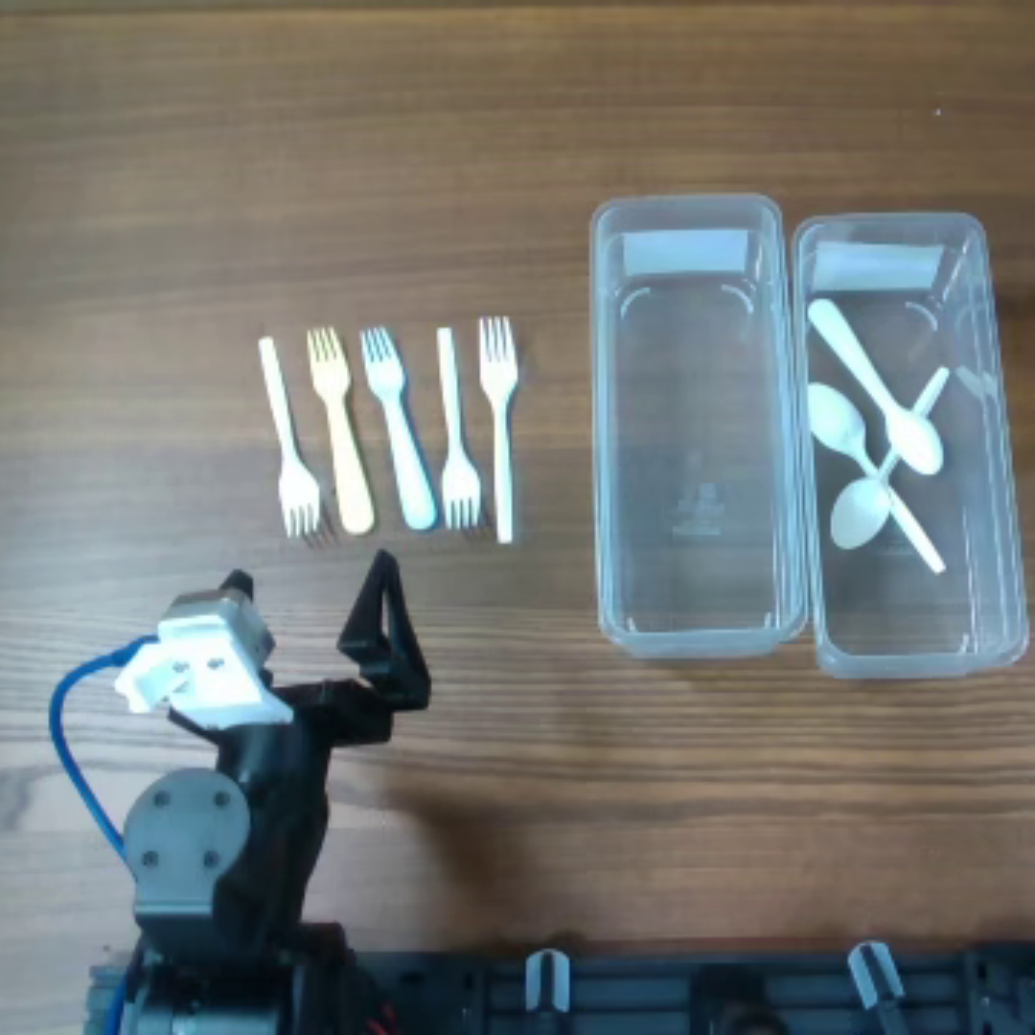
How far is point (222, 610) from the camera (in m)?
0.749
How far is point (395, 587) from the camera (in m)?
0.736
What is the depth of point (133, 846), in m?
0.579
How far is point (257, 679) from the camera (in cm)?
69.3
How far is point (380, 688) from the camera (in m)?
0.706
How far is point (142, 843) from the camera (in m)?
0.580
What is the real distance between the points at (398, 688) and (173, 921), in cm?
17.5
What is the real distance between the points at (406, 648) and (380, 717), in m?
0.041
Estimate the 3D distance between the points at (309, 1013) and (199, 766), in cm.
13.5
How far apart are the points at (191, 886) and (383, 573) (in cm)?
20.9
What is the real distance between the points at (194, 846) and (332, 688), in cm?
11.6
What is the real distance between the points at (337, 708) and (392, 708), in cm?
5.2
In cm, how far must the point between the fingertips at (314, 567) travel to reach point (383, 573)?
5.5
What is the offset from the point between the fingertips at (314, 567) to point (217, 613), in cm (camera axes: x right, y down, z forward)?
-5.2, 2.6, -1.3
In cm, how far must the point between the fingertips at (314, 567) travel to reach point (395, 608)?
6.1
